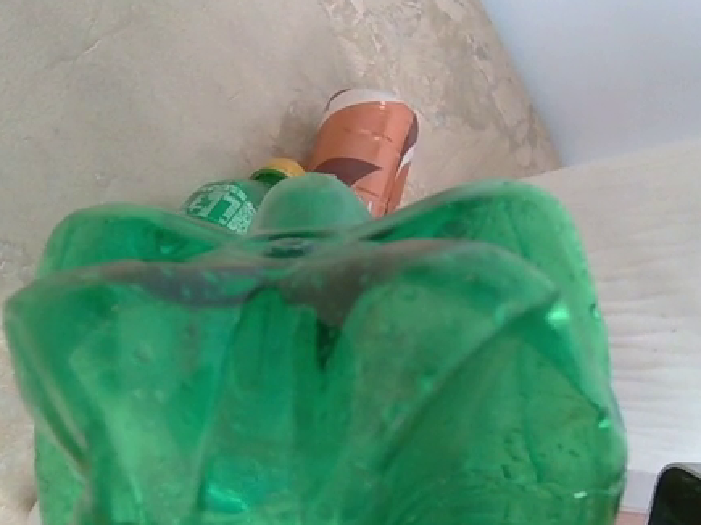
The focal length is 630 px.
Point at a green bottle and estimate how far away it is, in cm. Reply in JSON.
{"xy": [332, 427], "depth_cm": 5.5}
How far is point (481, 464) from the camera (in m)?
0.06
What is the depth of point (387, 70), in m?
0.46
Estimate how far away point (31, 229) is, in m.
0.26
